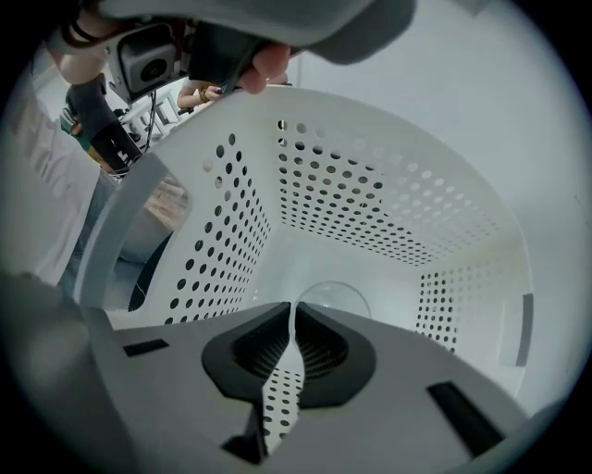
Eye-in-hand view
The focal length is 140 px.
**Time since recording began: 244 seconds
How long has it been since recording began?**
244 seconds

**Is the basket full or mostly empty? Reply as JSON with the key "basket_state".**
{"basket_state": "mostly empty"}

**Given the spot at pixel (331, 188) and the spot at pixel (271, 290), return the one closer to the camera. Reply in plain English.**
The spot at pixel (331, 188) is the nearer one.

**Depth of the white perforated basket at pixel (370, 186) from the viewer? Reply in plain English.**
0.123m, roughly.

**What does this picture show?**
A gripper reaches into a white plastic basket with rows of holes, which has a clear round object at the bottom, while a person in a white top is at the left.

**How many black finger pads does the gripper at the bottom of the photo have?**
It has two black finger pads.

